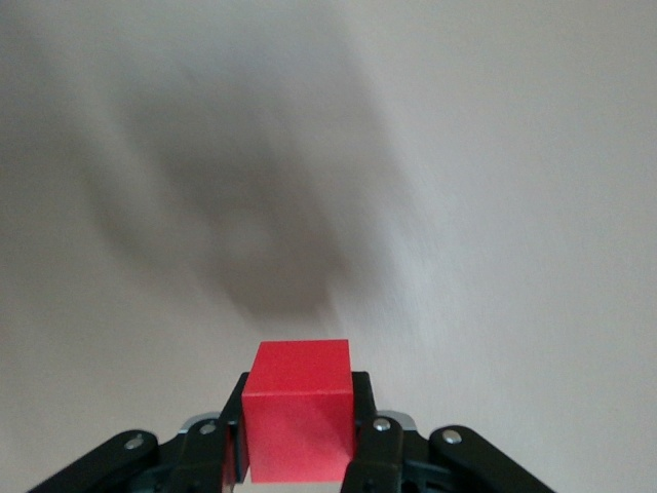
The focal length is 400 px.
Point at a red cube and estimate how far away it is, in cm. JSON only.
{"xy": [302, 421], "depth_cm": 12.3}
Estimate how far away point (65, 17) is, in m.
0.190
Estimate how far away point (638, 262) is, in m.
0.207
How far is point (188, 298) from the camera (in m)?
0.212
